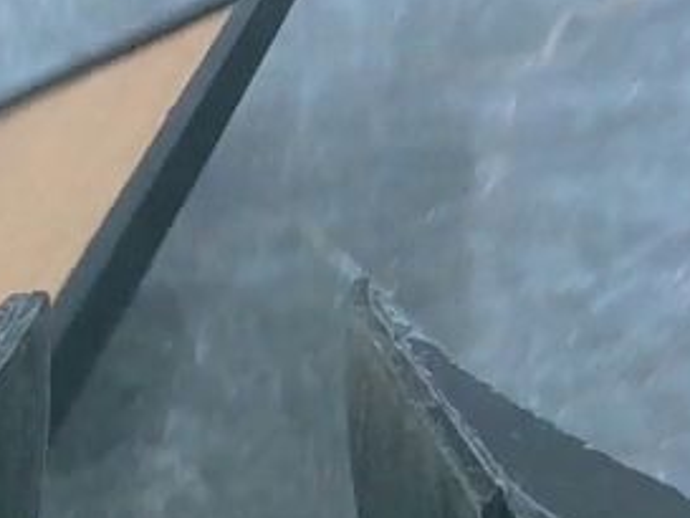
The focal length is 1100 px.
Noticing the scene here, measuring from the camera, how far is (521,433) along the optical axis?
0.320ft

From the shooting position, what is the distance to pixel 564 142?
2.002 feet

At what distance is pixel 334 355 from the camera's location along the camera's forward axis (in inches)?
22.24

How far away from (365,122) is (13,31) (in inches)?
9.30

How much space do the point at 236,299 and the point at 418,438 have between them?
19.18 inches

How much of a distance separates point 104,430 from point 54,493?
1.57 inches

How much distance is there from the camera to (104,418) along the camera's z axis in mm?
557

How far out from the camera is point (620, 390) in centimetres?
54.9

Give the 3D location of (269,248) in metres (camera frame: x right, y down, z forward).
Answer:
(-0.043, -0.006, 0.593)

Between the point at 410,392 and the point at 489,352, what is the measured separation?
461mm

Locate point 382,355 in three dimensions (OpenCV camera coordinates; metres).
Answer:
(0.004, 0.010, 0.120)

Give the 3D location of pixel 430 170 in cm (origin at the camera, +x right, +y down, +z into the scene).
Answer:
(4.5, -4.9, 60.8)

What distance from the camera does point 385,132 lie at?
2.035ft

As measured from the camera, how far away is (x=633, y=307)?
0.568 m

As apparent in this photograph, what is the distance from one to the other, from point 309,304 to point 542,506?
1.636 ft

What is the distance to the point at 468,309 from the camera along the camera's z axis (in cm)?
57.2

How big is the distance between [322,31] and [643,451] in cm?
29.6

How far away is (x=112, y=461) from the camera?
0.547 m
